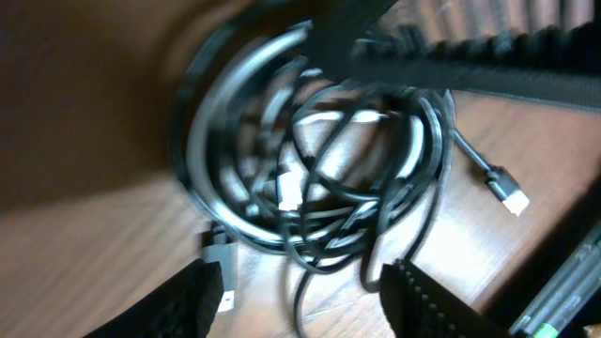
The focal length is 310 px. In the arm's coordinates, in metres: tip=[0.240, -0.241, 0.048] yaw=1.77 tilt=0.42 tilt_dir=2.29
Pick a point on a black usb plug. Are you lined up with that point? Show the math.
Black usb plug: at (218, 244)
Going straight down, the gripper lands at: (260, 214)
Gap right in the picture ≈ -0.020 m
Gap up in the picture ≈ -0.013 m
Picture right, in the arm's axes = (cos(yaw), sin(yaw)) = (cos(1.77), sin(1.77)) = (-0.198, 0.980)
Picture up, in the arm's axes = (-sin(yaw), cos(yaw)) = (-0.980, -0.198)
Move = gap right × picture right + gap up × picture up = -0.020 × (-0.198, 0.980) + (-0.013) × (-0.980, -0.198) = (0.017, -0.017) m
Goal = tip + move = (0.240, -0.241) + (0.017, -0.017) = (0.257, -0.258) m
Length of the move = √(0.017² + (-0.017)²) = 0.024 m
Lined up (within 0.02 m)? 0.024 ≥ 0.02, so no
